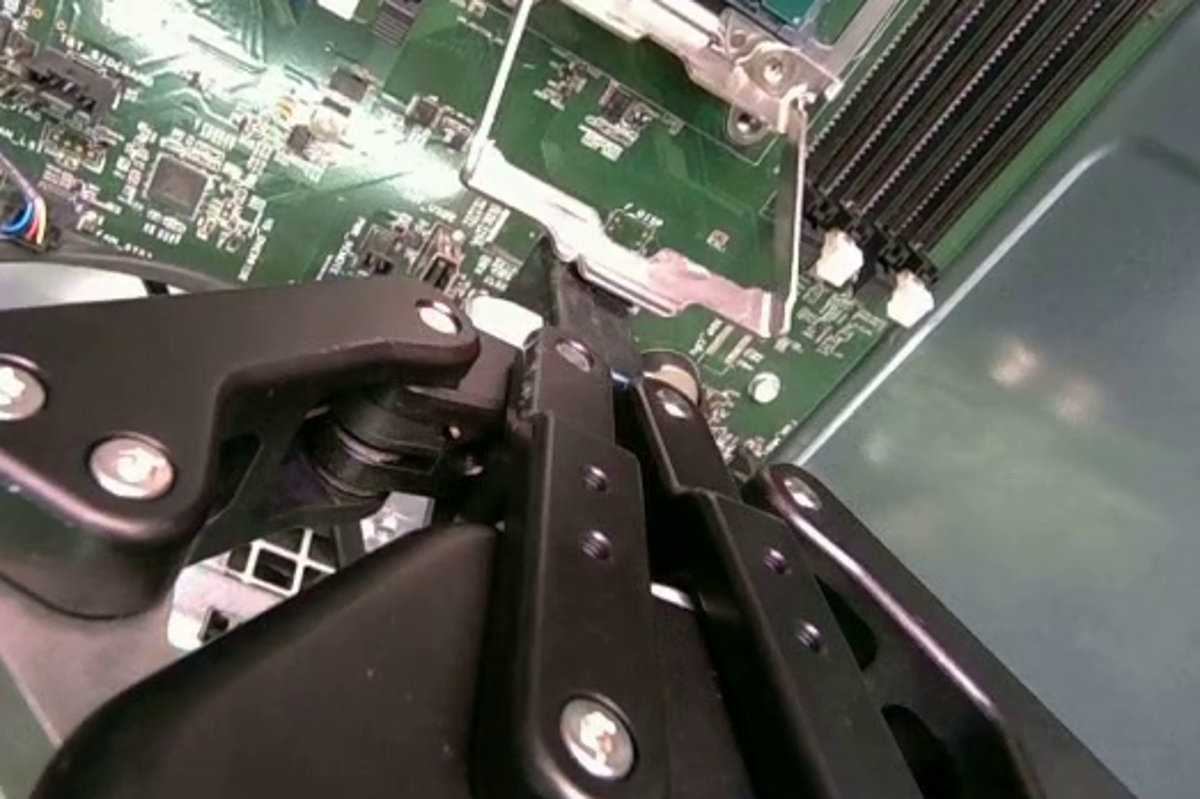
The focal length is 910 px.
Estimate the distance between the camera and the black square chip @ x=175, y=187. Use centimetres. about 19.9 cm
